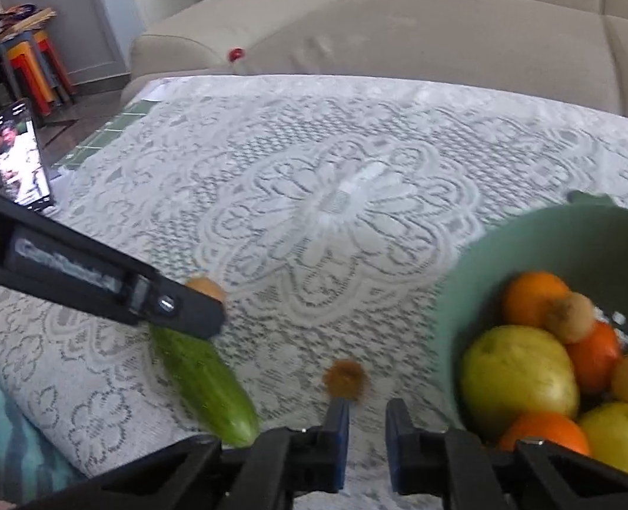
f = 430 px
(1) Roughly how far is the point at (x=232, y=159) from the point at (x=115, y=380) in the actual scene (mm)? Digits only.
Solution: 288
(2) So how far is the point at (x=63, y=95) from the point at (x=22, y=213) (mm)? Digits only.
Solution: 2971
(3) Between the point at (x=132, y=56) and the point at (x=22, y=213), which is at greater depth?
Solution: point at (x=132, y=56)
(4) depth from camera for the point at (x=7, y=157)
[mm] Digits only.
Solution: 477
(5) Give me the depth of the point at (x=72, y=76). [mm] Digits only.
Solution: 2445
